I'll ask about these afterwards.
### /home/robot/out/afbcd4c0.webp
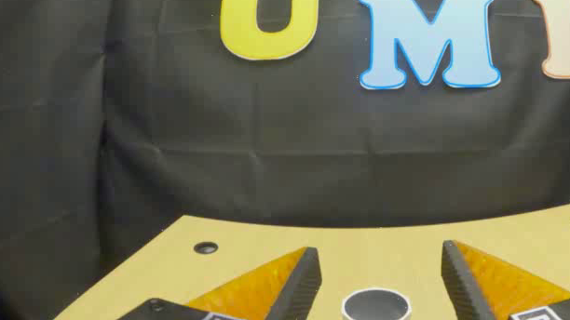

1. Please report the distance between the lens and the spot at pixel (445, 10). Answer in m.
0.600
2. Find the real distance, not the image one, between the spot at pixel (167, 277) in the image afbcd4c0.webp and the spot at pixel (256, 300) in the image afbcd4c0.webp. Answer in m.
0.541
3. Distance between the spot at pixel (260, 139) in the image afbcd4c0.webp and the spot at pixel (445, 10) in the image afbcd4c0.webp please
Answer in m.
0.639
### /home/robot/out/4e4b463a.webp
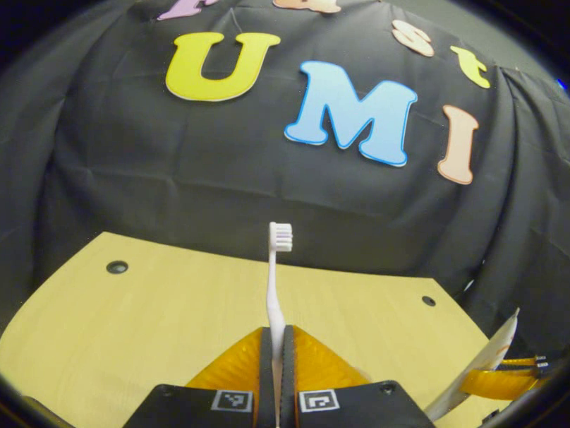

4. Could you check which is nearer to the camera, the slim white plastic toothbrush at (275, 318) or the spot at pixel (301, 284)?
slim white plastic toothbrush at (275, 318)
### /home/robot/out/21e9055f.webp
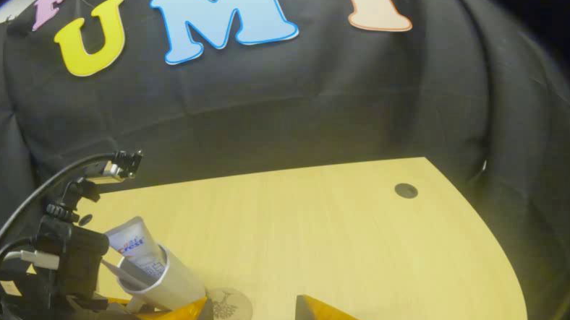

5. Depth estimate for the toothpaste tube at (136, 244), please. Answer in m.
0.187
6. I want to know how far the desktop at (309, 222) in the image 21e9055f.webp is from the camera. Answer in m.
0.429
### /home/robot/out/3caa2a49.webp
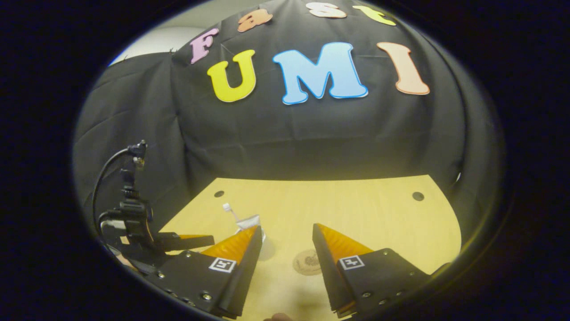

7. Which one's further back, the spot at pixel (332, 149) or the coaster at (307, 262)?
spot at pixel (332, 149)
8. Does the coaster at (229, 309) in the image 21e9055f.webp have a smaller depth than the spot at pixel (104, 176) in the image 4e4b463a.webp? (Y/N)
Y
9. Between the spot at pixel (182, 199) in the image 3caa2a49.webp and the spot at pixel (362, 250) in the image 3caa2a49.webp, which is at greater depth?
spot at pixel (182, 199) in the image 3caa2a49.webp
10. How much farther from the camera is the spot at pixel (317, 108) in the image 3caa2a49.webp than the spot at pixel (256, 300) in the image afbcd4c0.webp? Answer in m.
0.450
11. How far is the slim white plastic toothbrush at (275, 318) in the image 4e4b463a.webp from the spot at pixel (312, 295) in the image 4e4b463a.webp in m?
0.448
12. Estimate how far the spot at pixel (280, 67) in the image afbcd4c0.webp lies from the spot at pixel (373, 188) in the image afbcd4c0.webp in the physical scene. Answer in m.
0.441
